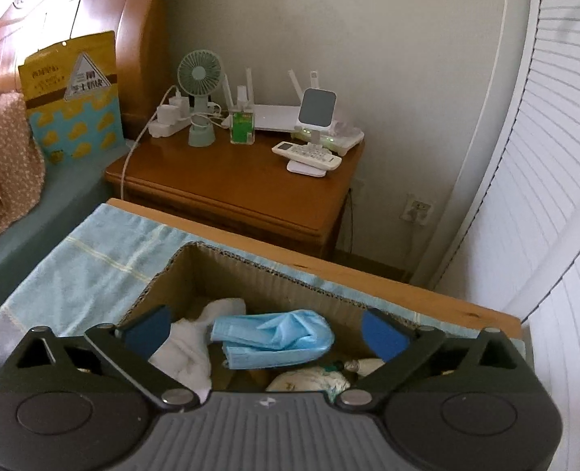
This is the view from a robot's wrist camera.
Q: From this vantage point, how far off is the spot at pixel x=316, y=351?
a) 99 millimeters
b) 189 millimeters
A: b) 189 millimeters
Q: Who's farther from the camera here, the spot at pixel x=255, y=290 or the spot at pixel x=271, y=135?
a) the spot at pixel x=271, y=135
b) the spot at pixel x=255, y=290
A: a) the spot at pixel x=271, y=135
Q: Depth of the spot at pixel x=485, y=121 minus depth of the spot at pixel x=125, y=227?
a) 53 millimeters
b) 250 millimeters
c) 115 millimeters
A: b) 250 millimeters
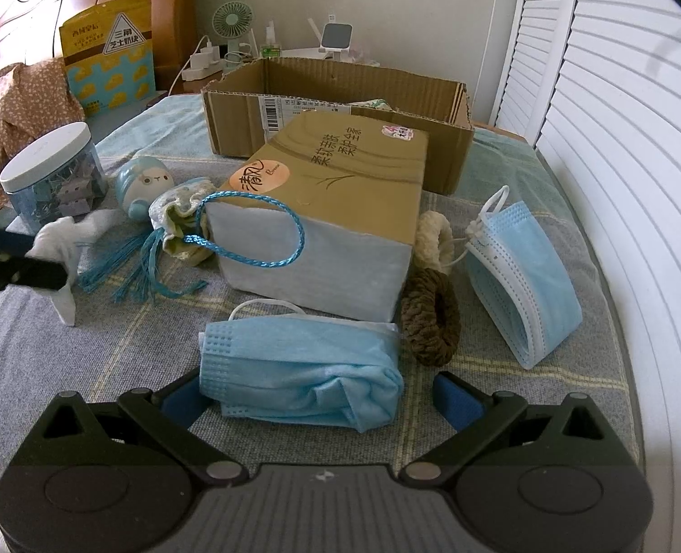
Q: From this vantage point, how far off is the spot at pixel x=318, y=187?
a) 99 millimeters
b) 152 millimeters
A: b) 152 millimeters
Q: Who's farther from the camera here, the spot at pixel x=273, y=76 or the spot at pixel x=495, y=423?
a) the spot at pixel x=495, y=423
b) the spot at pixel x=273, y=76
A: b) the spot at pixel x=273, y=76
